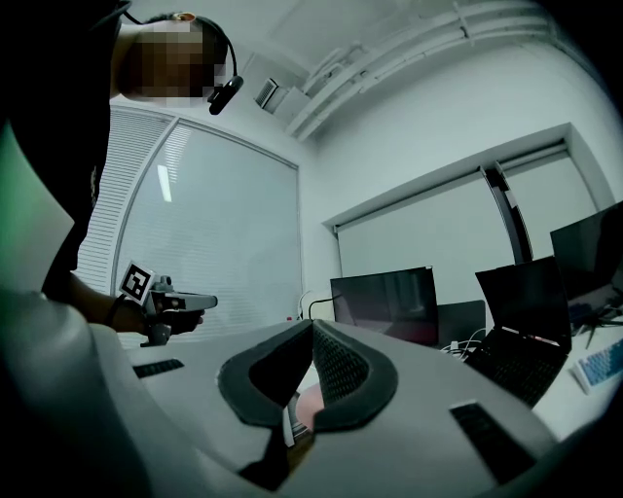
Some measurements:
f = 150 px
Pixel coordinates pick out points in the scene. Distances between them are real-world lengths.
Euclidean the point at (358, 127)–the point at (301, 268)	150.5 centimetres
less depth (the point at (331, 256) vs the point at (271, 229))	The point at (271, 229)
straight-line distance the point at (271, 229) to the point at (365, 136)	122.0 centimetres
the point at (301, 268) compared to the point at (425, 170), nearer	The point at (425, 170)
